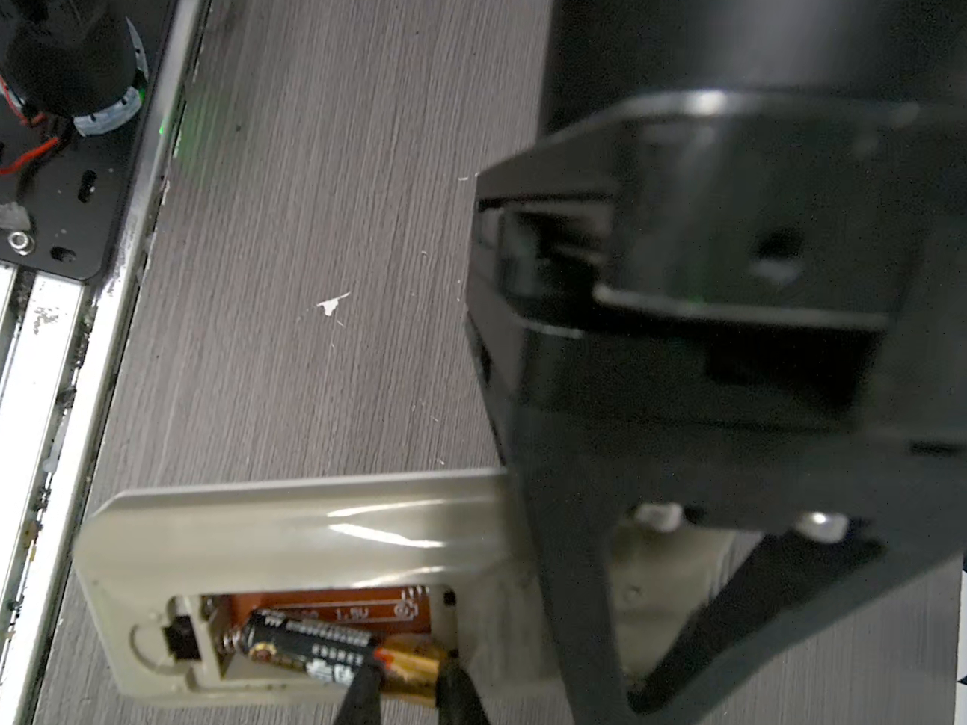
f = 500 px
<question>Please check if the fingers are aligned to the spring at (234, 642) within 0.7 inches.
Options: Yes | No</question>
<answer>No</answer>
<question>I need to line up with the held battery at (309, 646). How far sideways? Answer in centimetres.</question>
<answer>left by 1.9 centimetres</answer>
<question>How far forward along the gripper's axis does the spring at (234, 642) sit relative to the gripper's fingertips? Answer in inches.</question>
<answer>0.5 inches</answer>
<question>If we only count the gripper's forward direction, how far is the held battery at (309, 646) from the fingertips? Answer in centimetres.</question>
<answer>0.7 centimetres</answer>
